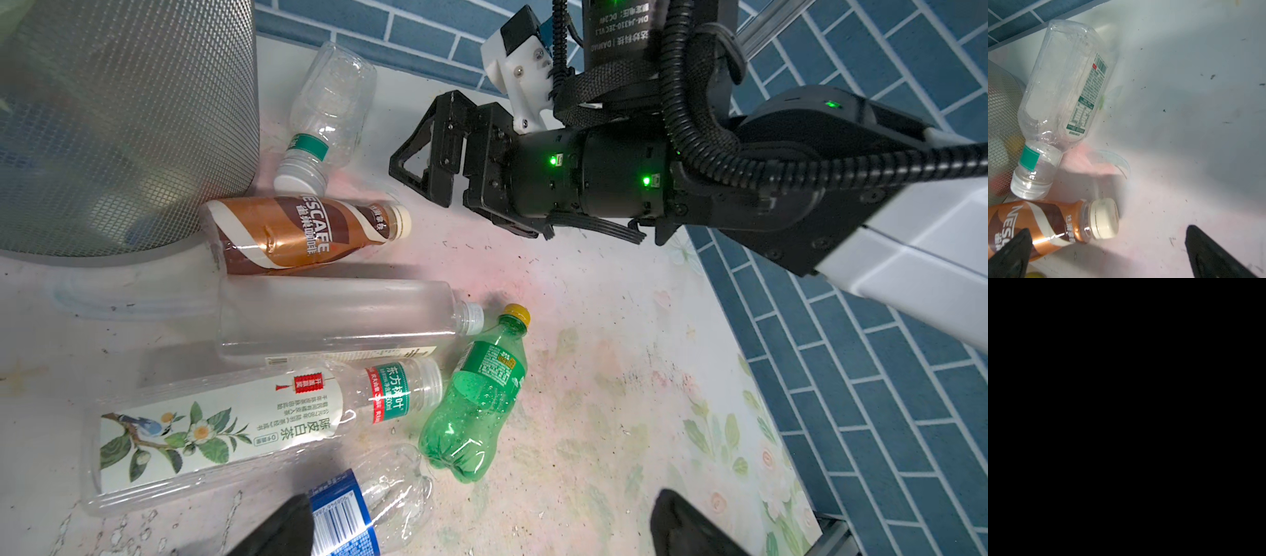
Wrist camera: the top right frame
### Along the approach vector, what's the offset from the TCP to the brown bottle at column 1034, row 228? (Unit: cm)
Around 3.5 centimetres forward.

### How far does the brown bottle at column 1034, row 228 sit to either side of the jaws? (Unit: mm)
64 millimetres left to line up with the brown bottle at column 1034, row 228.

